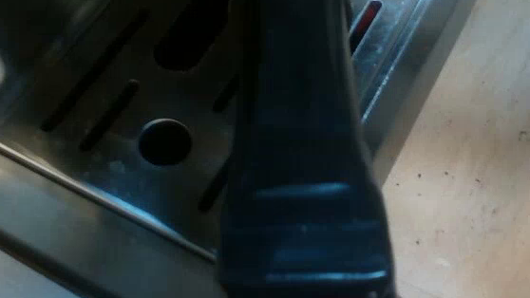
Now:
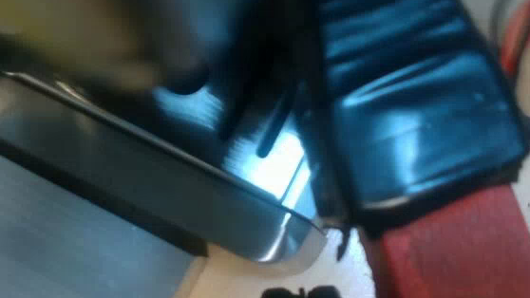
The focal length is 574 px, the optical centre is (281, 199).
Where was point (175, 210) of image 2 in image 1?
[147, 291]
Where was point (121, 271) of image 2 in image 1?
out of view
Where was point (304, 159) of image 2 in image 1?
hidden
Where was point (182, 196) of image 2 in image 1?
[157, 277]
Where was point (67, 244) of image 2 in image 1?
out of view
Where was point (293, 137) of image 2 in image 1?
hidden
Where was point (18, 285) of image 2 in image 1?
out of view
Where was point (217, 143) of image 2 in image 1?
[200, 221]
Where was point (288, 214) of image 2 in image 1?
out of view
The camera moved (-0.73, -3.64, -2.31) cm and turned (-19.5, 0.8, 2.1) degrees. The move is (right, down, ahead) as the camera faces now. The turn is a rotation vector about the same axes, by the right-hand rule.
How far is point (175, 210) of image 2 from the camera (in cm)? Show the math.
In image 1: (147, 291)
Lens distortion: small
With the camera's turn undone = (147, 291) rotated by (19.5, -0.8, -2.1) degrees = (138, 99)
Shift in y = 99 - 210 = -111 px
Pixels from centre = 99 - 199 = -100 px
Depth = (focal length * move down - pixels from centre * move ahead) / shift = (574 * (-3.64) - (-100) * (-2.31)) / (-111) = (-2089.36 - 231) / (-111) = -2320.36 / (-111) = 20.9 cm
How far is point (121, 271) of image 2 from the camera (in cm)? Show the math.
In image 1: out of view, so can't triangulate
Depth ≈ 20.8 cm
